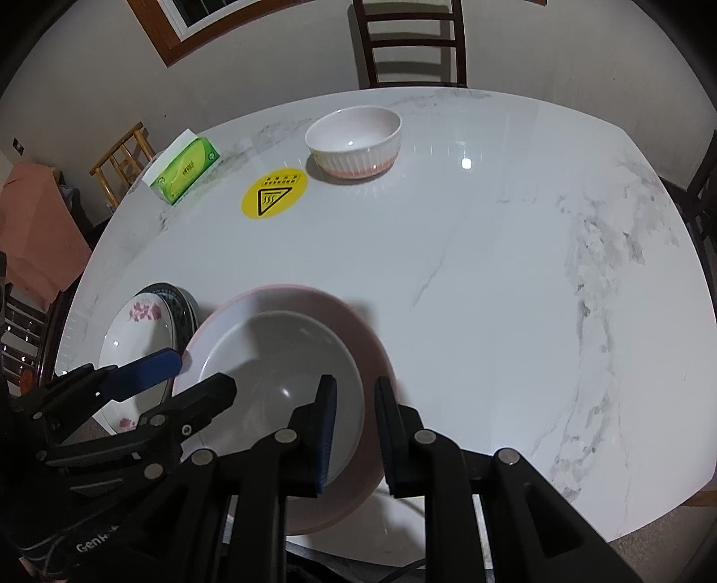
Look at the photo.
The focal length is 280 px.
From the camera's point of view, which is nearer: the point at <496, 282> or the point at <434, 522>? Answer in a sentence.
Of the point at <434, 522> and the point at <496, 282>, the one nearer the lens is the point at <434, 522>.

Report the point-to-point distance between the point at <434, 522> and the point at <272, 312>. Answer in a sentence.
The point at <434, 522> and the point at <272, 312> sit about 149 millimetres from each other.

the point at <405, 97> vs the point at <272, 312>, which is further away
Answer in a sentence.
Of the point at <405, 97> and the point at <272, 312>, the more distant from the viewpoint is the point at <405, 97>.

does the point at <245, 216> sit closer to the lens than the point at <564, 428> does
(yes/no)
No

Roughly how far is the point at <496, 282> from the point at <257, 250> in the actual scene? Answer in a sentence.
The segment joining the point at <496, 282> and the point at <257, 250> has a length of 255 millimetres.

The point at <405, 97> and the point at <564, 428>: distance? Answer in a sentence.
Between the point at <405, 97> and the point at <564, 428>, the distance is 547 millimetres.

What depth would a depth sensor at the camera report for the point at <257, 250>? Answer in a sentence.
By my estimate, the point at <257, 250> is 299 millimetres from the camera.

